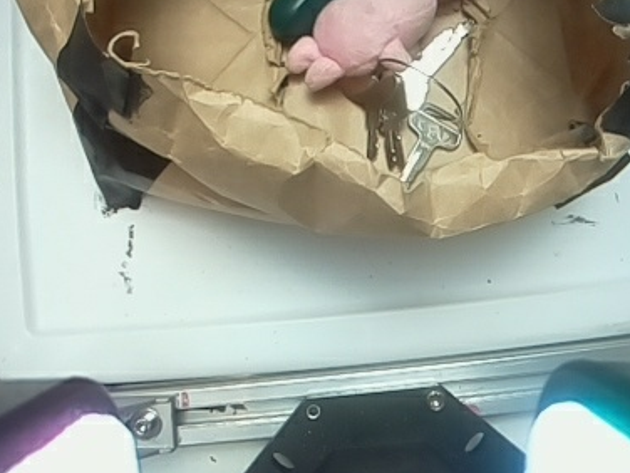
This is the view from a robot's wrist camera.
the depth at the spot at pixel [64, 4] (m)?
0.189 meters, roughly.
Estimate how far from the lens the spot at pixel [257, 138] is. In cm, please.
I'd say 18.3 centimeters.
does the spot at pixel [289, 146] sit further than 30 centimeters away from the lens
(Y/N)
N
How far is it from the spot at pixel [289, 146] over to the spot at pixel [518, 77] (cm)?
Somewhere around 16.4 centimeters.
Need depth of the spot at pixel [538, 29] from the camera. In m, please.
Maybe 0.285 meters.
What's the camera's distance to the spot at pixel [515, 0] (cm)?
Looks like 28.6 centimeters.
